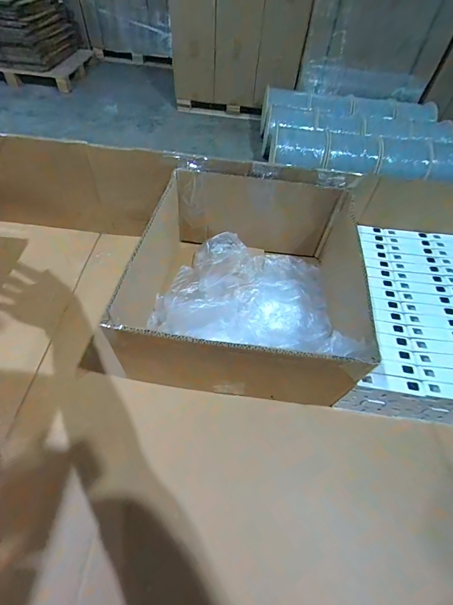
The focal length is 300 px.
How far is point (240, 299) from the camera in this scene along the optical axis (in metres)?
0.515

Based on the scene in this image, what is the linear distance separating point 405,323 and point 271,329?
0.640 feet

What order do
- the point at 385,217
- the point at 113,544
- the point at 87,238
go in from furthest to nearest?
the point at 385,217 > the point at 87,238 > the point at 113,544

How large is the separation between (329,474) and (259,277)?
1.052 ft

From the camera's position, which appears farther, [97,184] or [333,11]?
[333,11]

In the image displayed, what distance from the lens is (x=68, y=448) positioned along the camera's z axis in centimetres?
38.1

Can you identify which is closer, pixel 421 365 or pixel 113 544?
pixel 113 544

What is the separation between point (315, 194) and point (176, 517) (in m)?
0.507

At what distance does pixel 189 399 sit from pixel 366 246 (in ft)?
1.285

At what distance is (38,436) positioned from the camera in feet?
1.255

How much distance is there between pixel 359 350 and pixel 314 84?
8.359ft

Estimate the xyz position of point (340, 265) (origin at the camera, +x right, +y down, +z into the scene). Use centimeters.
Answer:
(16.6, -5.4, 43.5)

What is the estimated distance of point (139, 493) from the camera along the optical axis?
35.7cm

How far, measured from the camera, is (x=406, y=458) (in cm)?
41.5

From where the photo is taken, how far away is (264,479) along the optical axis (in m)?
0.410

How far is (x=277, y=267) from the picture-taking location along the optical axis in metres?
0.571

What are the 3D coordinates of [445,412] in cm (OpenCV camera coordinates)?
(29.5, 14.8, 40.3)

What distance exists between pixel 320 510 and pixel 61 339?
1.462 ft

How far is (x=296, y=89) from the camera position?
2.285 meters

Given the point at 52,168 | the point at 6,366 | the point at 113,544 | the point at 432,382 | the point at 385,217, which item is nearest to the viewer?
the point at 113,544

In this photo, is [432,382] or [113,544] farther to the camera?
[432,382]

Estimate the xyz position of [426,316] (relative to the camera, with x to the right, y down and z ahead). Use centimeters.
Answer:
(29.2, 2.0, 43.8)

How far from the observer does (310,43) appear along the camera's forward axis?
202.1 cm
